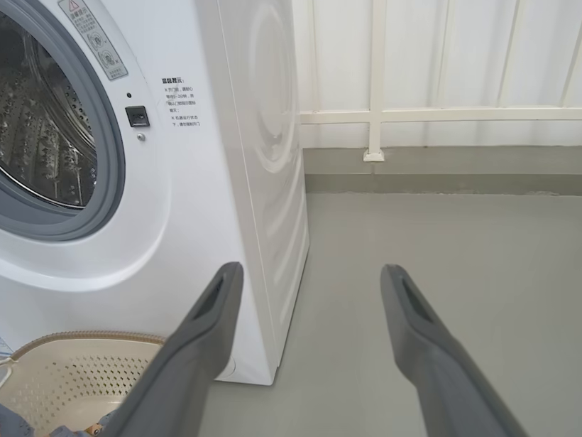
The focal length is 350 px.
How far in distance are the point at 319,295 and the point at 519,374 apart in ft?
1.206

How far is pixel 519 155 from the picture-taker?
1.044 m

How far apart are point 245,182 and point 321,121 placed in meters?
0.708

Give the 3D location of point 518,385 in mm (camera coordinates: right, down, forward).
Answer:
(344, 253, 509)

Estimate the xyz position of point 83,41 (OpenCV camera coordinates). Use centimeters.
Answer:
(-19.9, -17.0, 33.1)

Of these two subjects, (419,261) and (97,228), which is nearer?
(97,228)

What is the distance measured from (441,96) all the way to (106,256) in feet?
3.145

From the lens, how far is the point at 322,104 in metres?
1.072

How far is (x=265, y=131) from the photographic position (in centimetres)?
46.5

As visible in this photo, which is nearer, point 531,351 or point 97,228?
point 97,228

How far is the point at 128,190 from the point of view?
0.418 metres

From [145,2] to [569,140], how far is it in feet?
4.216

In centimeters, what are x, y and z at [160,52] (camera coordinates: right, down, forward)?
(-11.5, -14.6, 30.7)

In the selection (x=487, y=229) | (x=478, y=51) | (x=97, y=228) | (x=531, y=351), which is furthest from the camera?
(x=478, y=51)

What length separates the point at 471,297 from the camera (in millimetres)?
672

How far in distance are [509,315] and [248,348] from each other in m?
0.477

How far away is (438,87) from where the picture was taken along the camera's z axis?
0.991 meters

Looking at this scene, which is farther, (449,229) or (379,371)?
(449,229)

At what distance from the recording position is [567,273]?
2.270 ft

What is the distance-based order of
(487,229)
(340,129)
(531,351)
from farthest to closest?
1. (340,129)
2. (487,229)
3. (531,351)

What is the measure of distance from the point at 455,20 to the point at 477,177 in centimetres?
43.4

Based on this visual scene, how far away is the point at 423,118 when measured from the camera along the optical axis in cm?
101.3

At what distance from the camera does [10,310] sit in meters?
0.563
